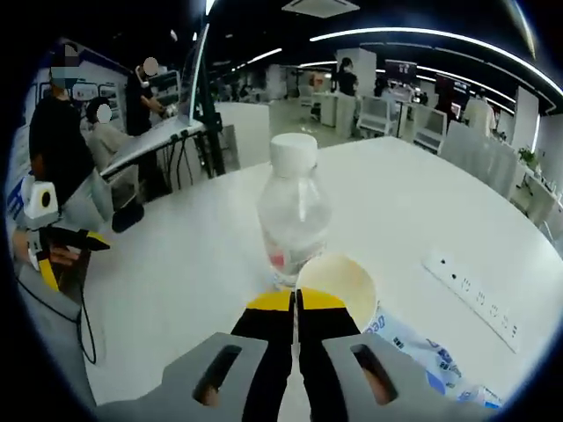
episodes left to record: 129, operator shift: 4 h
Q: Camera distance of the white table @ x=422, y=202, in cm?
A: 33.9cm
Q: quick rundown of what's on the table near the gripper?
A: A clear bottle with a white cap, a pale cup, a blue and white crinkly wrapper and a flat white strip.
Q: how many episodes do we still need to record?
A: 129 episodes
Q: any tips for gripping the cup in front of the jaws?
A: Close gently on its sides, since it looks thin-walled and could crush easily.
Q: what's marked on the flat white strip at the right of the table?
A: a row of small dark marks
